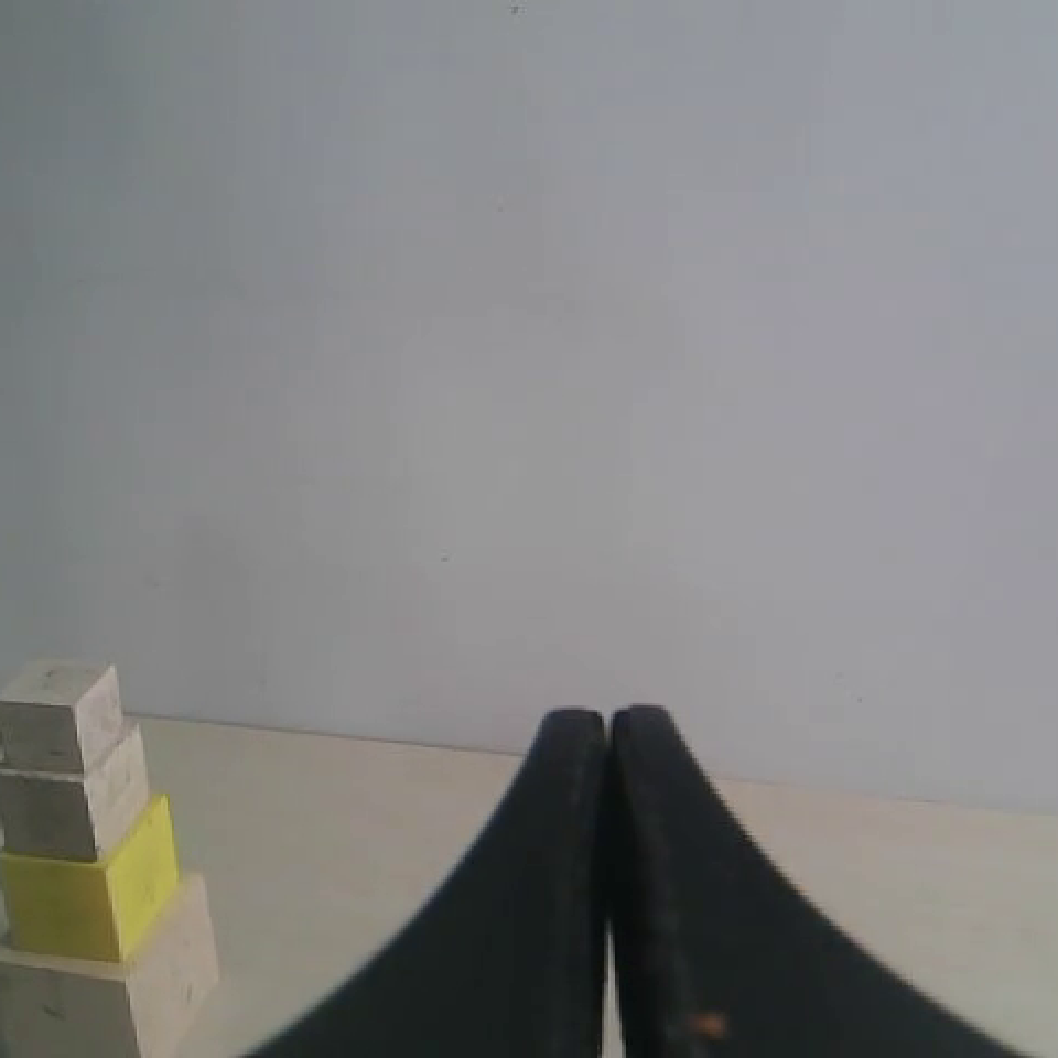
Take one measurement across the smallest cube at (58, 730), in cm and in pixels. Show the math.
Real span ≈ 5.2 cm
Edges: (58, 662), (58, 770)
Apparent span = 770 - 662 = 108 px
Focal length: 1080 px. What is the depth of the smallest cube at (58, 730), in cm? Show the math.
Depth = focal length * real span / apparent span = 1080 * 5.2 / 108 = 52.0 cm
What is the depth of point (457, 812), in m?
0.786
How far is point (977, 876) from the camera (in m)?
0.722
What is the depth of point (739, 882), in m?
0.081
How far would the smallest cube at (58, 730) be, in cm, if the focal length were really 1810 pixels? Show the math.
Depth = focal length * real span / apparent span = 1810 * 5.2 / 108 = 87.1 cm
